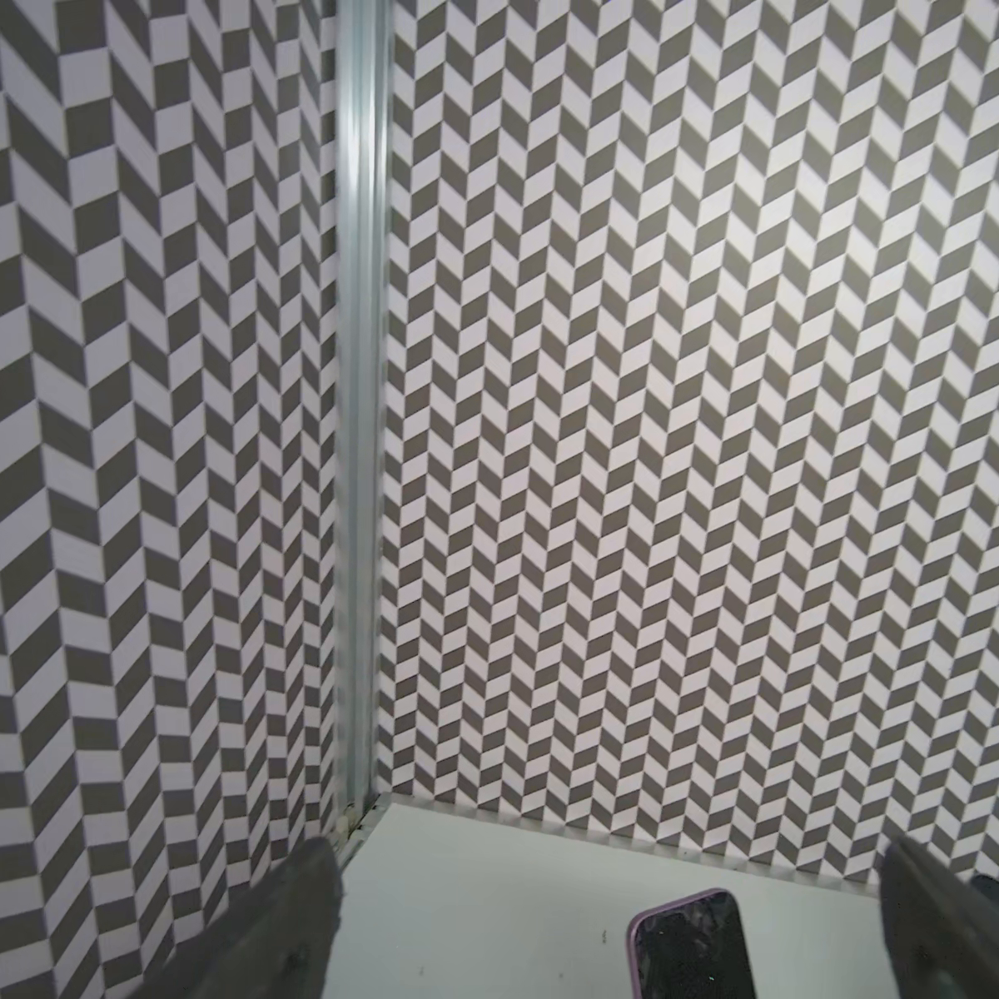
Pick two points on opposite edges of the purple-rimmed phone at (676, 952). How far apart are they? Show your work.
Physical size ~ 6.5 cm
Opposite edges: (630, 960), (745, 942)
Size in the image = sqrt((745 - 630)**2 + (960 - 942)**2) = 116 px
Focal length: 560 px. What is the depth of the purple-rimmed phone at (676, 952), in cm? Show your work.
Depth = focal length * physical size / size in the image = 560 * 6.5 / 116 = 31.4 cm
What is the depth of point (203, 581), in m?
0.355
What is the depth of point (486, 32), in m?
0.436
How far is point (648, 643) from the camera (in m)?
0.553
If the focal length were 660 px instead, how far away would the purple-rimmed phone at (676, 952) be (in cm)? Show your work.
Depth = focal length * physical size / size in the image = 660 * 6.5 / 116 = 37.0 cm
